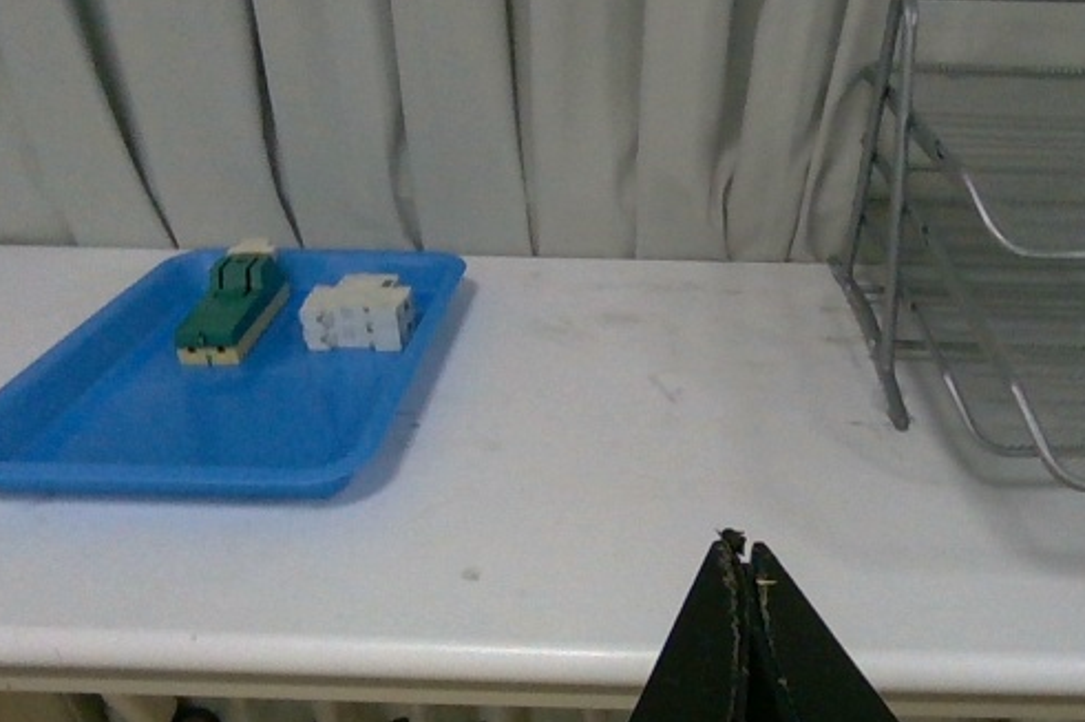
- To get to the white breaker block at [365, 310] in this view, which way must the blue tray at [104, 413] slide, left or right?
= right
- Do you think the white breaker block at [365, 310] is narrow enough for the gripper fingers if they open to 200mm? Return a boolean.
= True
